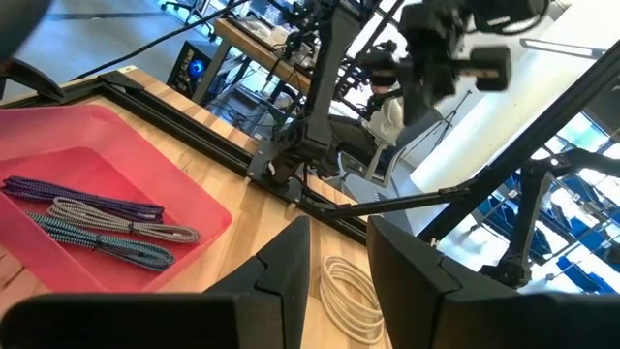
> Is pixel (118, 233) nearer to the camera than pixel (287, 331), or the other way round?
pixel (287, 331)
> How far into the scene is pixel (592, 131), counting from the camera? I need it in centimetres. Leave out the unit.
419.8
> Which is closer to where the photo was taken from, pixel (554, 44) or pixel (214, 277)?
pixel (214, 277)
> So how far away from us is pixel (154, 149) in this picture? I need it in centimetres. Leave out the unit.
43.2
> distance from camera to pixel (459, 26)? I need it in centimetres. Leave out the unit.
38.5
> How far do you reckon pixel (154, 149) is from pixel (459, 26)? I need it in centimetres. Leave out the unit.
43.0
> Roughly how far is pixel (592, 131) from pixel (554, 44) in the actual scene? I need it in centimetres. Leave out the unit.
148.9
